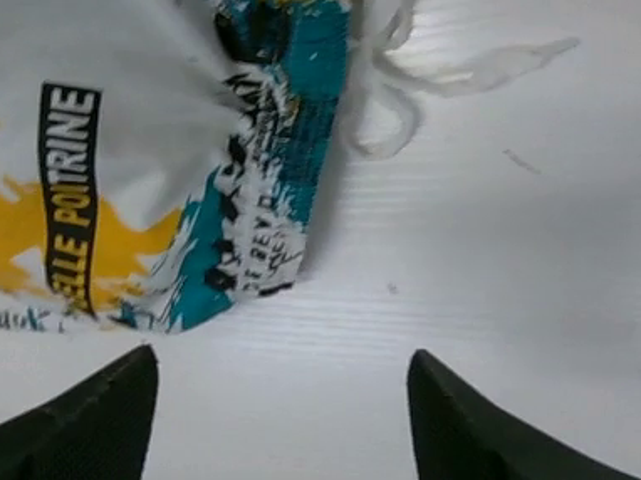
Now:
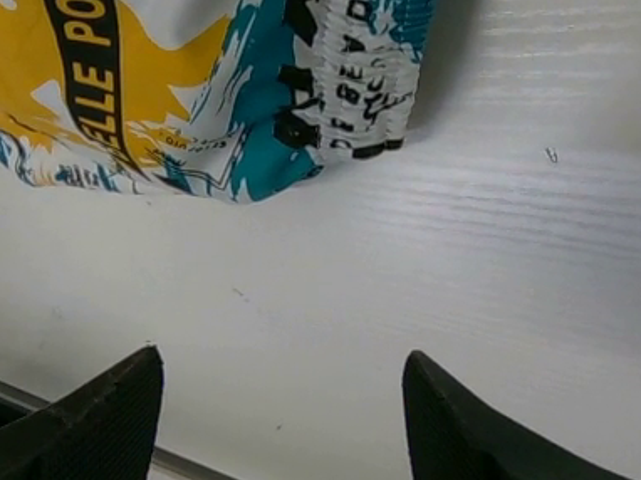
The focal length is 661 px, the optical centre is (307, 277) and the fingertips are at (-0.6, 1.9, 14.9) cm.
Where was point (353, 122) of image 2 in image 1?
[261, 272]
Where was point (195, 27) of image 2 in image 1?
[158, 215]
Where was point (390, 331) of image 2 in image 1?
[284, 427]
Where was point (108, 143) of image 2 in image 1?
[73, 294]
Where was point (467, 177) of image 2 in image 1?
[336, 305]
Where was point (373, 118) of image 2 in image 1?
[275, 269]
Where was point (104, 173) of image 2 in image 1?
[33, 315]
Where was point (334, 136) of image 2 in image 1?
[247, 282]
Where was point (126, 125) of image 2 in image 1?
[93, 280]
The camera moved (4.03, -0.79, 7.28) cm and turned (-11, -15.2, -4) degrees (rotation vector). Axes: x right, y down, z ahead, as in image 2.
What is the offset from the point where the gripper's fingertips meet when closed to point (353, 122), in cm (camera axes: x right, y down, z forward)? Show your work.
Match in image 1: (261, 272)
Lens distortion: small
Without the rotation = (261, 272) rotated by (11, 15.2, 4) degrees = (444, 144)
Disparity in x = 444 - 353 = 91 px
Pixels from centre = 444 - 307 = 137 px
Depth = (focal length × move right - pixels from centre × move ahead) / disparity = (661 × 4.03 - 137 × 7.28) / 91 = (2663.83 - 997.36) / 91 = 1666.47 / 91 = 18.3 cm
Right of the camera = (x - centre x) × depth / focal length = (353 - 307) × 18.3 / 661 = 1.3 cm
Down from the camera = (y - centre y) × depth / focal length = (122 - 277) × 18.3 / 661 = -4.3 cm
Offset = (right, down, depth) - fingertips = (1.3, -4.3, 18.3) - (-0.6, 1.9, 14.9) = (1.9, -6.2, 3.4) cm
Is that point where the fingertips would close? no
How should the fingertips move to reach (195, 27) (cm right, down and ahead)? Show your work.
Match in image 1: (158, 215)
Lens distortion: small
Without the rotation = (158, 215) rotated by (11, 15.2, 4) degrees = (343, 81)
Disparity in x = 343 - 195 = 148 px
Pixels from centre = 343 - 307 = 36 px
Depth = (focal length × move right - pixels from centre × move ahead) / disparity = (661 × 4.03 - 36 × 7.28) / 148 = (2663.83 - 262.08) / 148 = 2401.75 / 148 = 16.2 cm
Right of the camera = (x - centre x) × depth / focal length = (195 - 307) × 16.2 / 661 = -2.7 cm
Down from the camera = (y - centre y) × depth / focal length = (27 - 277) × 16.2 / 661 = -6.1 cm
Offset = (right, down, depth) - fingertips = (-2.7, -6.1, 16.2) - (-0.6, 1.9, 14.9) = (-2.1, -8.0, 1.3) cm
Is that point where the fingertips would close? no
